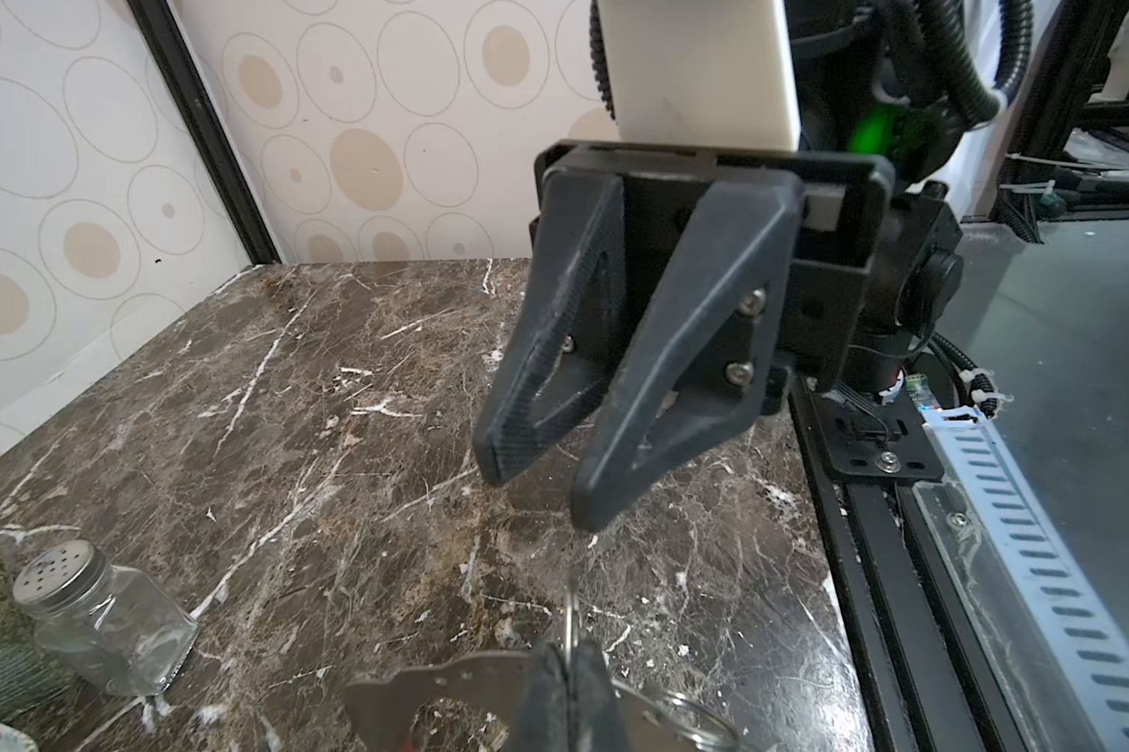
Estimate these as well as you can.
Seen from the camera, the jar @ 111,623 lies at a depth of 258 mm.
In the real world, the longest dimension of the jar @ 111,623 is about 92 mm.
